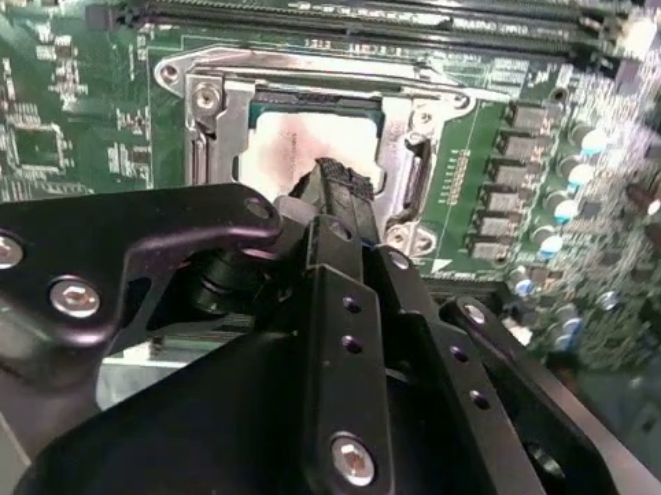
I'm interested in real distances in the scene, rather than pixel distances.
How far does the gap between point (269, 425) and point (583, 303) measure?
19.7cm

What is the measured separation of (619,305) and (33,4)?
24.3cm

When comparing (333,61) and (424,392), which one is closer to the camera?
(424,392)

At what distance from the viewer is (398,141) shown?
176 millimetres

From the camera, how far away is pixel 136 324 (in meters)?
0.093

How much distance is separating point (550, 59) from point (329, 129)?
0.073 m

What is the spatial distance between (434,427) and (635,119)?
0.152 metres

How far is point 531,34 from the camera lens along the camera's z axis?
0.166m

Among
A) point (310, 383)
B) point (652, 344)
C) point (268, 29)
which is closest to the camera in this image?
point (310, 383)

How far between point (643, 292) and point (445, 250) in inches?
3.50

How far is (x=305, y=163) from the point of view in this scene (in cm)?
17.8

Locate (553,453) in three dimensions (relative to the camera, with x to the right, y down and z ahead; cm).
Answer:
(4.0, 3.7, 10.1)

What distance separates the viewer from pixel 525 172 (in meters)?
0.189

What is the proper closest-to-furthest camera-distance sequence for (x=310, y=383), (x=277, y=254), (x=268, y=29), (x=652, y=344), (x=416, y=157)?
(x=310, y=383), (x=277, y=254), (x=268, y=29), (x=416, y=157), (x=652, y=344)

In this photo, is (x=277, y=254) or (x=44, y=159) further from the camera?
(x=44, y=159)

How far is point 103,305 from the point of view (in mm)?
68

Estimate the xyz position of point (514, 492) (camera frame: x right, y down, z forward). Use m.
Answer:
(0.023, 0.031, 0.071)

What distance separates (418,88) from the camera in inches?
6.83

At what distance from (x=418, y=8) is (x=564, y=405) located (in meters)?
0.115

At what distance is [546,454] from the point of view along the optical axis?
102 mm

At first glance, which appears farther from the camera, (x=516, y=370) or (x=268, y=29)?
(x=268, y=29)

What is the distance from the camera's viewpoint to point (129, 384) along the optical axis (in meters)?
0.217

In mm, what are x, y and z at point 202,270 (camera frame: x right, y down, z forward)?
(-25, 5, 105)
